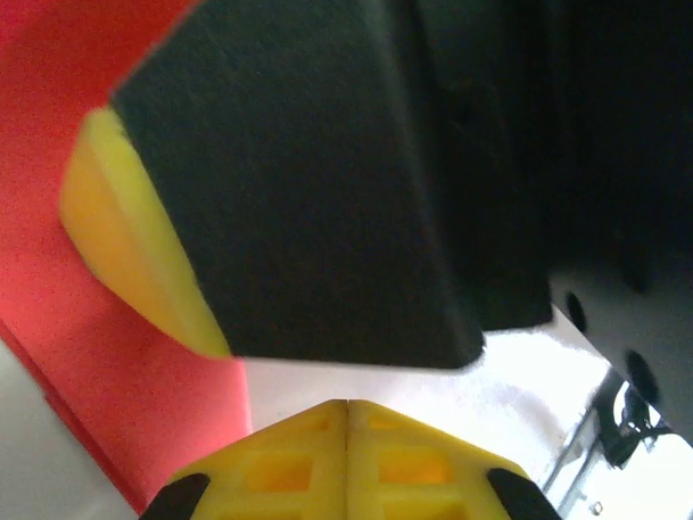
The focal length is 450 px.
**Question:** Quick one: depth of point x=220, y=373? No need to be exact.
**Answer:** 0.11m.

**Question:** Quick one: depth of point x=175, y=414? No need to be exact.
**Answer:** 0.10m.

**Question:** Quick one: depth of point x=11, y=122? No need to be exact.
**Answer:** 0.07m.

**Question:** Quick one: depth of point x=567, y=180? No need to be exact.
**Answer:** 0.06m.

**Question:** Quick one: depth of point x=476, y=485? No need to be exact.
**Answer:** 0.06m.

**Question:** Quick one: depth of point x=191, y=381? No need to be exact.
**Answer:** 0.10m.

